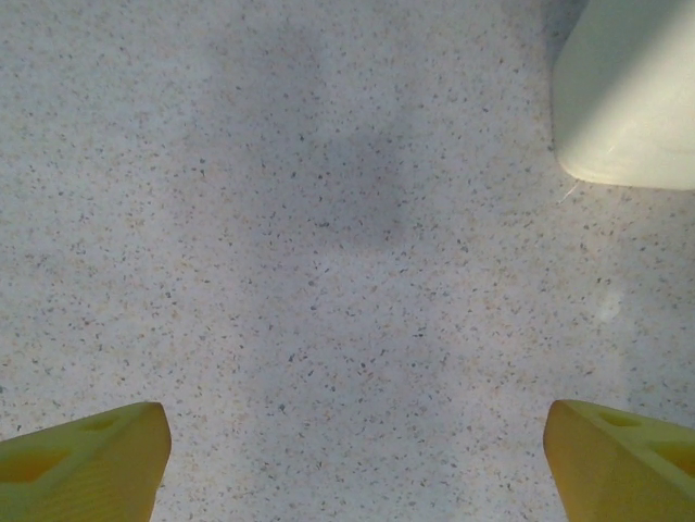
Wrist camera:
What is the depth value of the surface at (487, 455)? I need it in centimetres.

26

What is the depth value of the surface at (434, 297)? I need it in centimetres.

29

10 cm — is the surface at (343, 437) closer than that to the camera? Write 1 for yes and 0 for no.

0

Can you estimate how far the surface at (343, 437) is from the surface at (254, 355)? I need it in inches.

3

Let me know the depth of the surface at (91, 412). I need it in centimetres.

27

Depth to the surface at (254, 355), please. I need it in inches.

11

